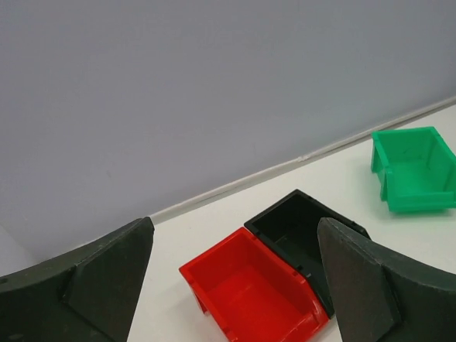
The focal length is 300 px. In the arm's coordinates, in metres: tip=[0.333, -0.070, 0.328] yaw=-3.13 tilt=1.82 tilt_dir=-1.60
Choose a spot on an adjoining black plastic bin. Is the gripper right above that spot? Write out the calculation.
Adjoining black plastic bin: at (285, 226)
Spot straight below the gripper: below the image
Error right in the image ≈ 0.021 m
Error up in the image ≈ 0.281 m
Image right, in the arm's axes = (cos(yaw), sin(yaw)) = (cos(-3.13), sin(-3.13)) = (-1.000, -0.012)
Image up, in the arm's axes = (-sin(yaw), cos(yaw)) = (0.012, -1.000)
Move = error right · image right + error up · image up = 0.021 · (-1.000, -0.012) + 0.281 · (0.012, -1.000) = (-0.018, -0.281) m
New position = tip + move = (0.333, -0.070) + (-0.018, -0.281) = (0.315, -0.351) m
Distance to move = √((-0.018)² + (-0.281)²) = 0.282 m
Lined up (within 0.02 m)? 0.282 ≥ 0.02, so no
